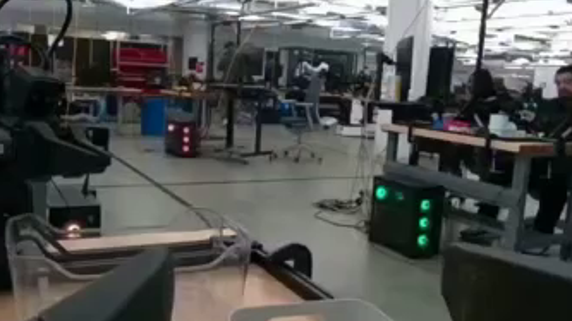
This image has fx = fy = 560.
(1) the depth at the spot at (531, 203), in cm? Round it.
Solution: 358 cm.
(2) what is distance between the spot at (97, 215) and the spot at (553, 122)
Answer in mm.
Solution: 2476 mm.
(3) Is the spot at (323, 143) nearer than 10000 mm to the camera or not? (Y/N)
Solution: Y.
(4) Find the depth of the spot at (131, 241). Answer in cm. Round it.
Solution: 87 cm.
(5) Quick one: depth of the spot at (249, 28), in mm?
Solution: 5683 mm.
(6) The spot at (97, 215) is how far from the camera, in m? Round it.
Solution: 2.51 m.
